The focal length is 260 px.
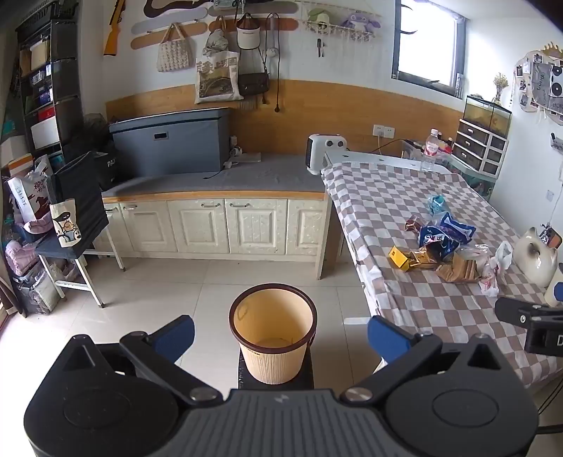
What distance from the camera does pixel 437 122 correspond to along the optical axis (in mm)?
1544

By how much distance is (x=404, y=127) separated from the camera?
5.252 feet

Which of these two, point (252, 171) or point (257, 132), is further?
point (257, 132)

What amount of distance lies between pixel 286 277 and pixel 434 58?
200.5cm

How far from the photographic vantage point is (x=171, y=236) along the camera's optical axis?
60.31 inches

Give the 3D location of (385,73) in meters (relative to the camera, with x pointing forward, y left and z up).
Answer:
(1.373, -0.715, 1.259)

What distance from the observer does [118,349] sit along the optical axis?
0.278 ft

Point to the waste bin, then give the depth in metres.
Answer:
(273, 338), 0.937 metres

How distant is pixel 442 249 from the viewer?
1.675ft

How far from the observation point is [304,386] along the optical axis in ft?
2.62

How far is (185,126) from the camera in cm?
128.5

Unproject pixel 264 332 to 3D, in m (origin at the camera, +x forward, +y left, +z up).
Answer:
(0.910, 0.059, -0.268)

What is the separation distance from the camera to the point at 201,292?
1434 mm

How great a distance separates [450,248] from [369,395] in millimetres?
563

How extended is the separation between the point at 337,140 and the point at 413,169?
545 millimetres

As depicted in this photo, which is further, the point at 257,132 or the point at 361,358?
the point at 257,132

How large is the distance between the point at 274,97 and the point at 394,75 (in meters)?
0.87

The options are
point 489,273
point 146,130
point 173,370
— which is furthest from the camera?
point 146,130
